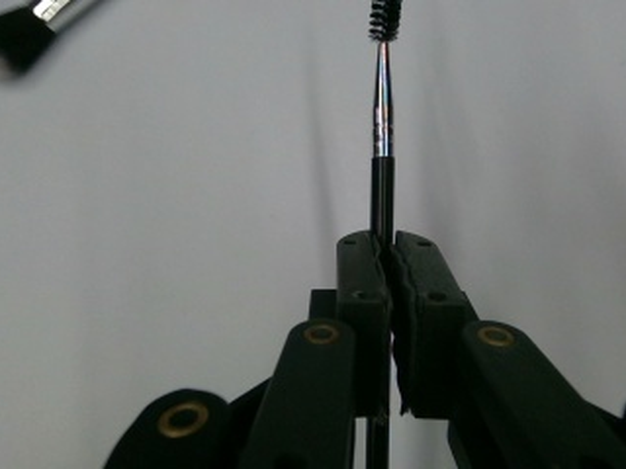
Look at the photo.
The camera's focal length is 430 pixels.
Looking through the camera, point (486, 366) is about 6.0 centimetres away.
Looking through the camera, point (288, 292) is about 15.2 centimetres away.
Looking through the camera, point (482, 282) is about 14.5 centimetres away.
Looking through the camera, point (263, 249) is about 15.8 centimetres away.
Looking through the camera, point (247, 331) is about 15.0 centimetres away.
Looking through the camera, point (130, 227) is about 16.6 centimetres away.
